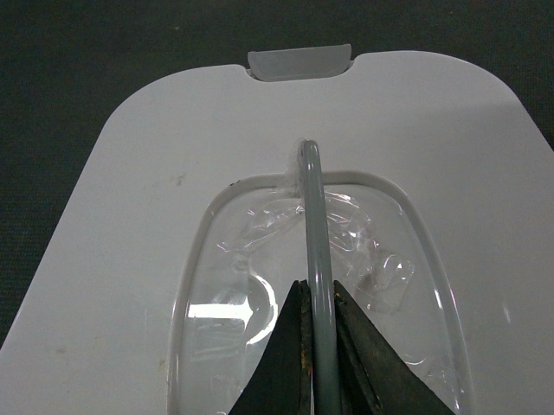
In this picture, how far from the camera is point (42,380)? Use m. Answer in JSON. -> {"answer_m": 0.122}
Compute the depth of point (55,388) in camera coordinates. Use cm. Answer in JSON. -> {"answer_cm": 12.0}
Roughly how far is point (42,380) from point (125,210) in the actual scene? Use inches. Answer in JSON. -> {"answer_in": 2.8}
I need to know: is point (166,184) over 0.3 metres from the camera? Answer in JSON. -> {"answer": false}
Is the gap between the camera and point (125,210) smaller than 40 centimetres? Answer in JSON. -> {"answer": true}
